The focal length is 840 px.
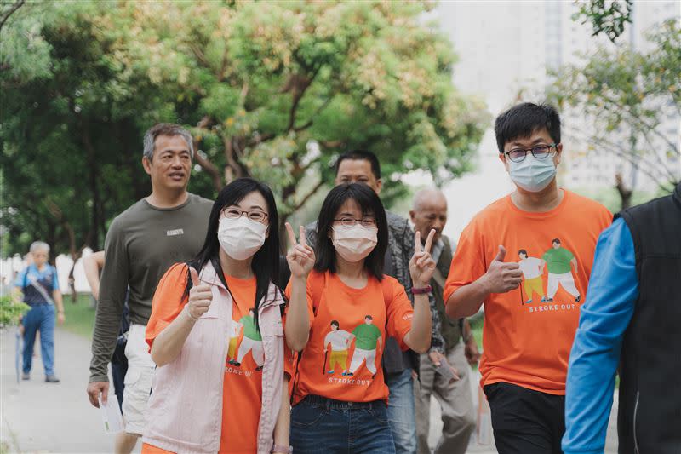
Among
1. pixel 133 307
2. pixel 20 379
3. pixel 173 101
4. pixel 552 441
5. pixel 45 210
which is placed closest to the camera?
pixel 552 441

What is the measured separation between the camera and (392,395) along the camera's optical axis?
439 centimetres

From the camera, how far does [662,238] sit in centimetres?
230

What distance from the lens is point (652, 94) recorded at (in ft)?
41.4

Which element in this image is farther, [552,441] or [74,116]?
[74,116]

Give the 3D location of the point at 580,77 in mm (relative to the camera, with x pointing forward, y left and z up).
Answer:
(13922, -3989, 2471)

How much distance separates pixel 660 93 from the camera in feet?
40.6

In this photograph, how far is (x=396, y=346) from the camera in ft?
14.4

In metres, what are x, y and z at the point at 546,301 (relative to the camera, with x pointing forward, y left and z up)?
(3.57, -0.88, -0.32)

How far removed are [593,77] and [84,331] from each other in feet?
50.1

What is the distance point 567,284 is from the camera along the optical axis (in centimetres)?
360

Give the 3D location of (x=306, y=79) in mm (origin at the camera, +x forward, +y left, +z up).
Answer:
(20469, 820, 3591)

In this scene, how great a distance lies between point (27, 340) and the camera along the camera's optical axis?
517 inches

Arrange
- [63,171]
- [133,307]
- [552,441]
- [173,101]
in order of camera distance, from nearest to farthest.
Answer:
[552,441]
[133,307]
[173,101]
[63,171]

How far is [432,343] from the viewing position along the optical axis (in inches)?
204

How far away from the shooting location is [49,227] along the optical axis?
4150cm

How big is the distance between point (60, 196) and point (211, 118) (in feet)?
43.5

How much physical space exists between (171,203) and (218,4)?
553 inches

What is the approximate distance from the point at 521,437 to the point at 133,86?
15.5 metres

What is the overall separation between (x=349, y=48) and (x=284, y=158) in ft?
9.24

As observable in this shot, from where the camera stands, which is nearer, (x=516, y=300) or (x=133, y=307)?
(x=516, y=300)

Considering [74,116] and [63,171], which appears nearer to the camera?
[74,116]

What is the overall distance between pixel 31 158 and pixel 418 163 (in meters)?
11.3
